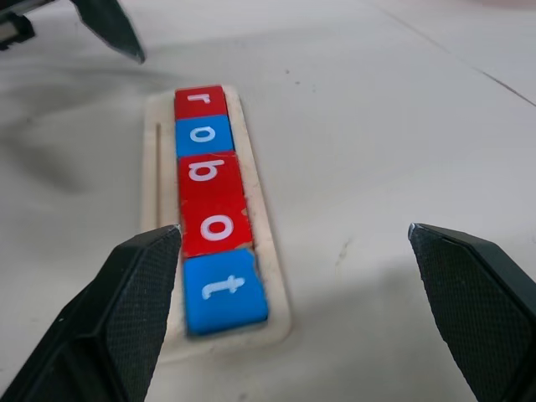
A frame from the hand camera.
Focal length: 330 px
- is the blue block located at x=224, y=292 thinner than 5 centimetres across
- Yes.
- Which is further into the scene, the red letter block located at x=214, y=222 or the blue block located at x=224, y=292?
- The red letter block.
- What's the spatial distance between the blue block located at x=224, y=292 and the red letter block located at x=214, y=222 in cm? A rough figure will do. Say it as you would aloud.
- Three centimetres.
